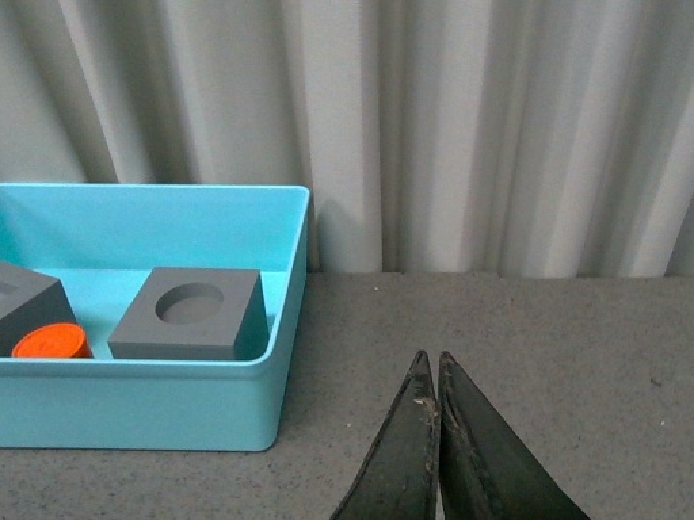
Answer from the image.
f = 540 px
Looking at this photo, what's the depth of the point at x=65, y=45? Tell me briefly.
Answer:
About 49.5 centimeters from the camera.
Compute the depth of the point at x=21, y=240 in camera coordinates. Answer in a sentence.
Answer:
Its depth is about 57.9 centimeters.
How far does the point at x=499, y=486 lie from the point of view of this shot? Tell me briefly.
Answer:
About 6.6 centimeters from the camera.
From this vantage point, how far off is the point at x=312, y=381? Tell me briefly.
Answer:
About 45.6 centimeters.
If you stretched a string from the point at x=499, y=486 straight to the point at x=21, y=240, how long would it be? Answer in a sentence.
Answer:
They're about 62.8 centimeters apart.
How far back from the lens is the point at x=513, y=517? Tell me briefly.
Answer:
Around 6.2 centimeters.
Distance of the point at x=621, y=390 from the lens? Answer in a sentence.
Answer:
It's about 43.8 centimeters away.
